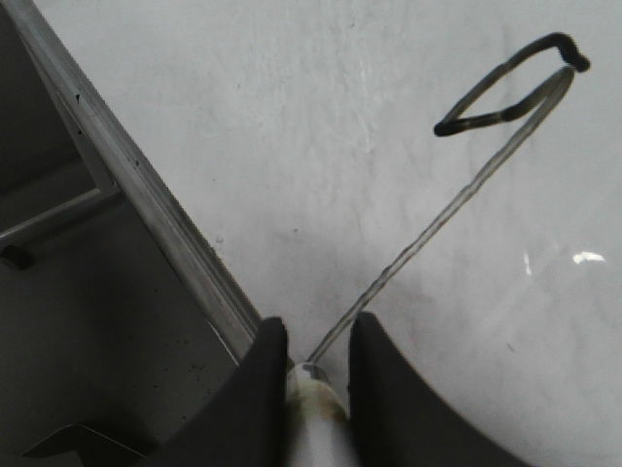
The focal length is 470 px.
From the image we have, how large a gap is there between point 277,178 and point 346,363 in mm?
76

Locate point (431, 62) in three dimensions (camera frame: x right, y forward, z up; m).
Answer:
(0.038, 0.158, 0.053)

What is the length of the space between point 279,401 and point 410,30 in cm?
12.8

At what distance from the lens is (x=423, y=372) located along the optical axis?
163mm

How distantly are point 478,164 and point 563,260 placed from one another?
0.038 m

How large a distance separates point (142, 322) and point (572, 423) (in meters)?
0.997

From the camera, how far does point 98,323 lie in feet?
3.375

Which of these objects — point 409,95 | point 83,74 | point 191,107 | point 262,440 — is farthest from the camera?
point 83,74

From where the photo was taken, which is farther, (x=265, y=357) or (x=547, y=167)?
(x=547, y=167)

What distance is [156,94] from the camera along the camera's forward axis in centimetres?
22.8

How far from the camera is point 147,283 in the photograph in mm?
1042

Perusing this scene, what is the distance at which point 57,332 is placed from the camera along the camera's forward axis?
3.375 feet

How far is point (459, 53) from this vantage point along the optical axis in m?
0.153

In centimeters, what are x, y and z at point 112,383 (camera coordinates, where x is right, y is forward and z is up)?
(-41.4, 98.0, -32.7)

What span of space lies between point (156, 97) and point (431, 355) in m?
0.169

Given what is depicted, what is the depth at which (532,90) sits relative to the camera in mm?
143

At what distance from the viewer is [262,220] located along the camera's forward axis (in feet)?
0.640

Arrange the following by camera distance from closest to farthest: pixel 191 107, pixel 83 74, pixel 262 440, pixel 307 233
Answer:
pixel 262 440 → pixel 307 233 → pixel 191 107 → pixel 83 74

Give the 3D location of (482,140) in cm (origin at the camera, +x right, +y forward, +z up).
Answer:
(5.3, 15.1, 2.6)

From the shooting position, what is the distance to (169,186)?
22.3 cm

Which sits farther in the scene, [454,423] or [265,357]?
[265,357]
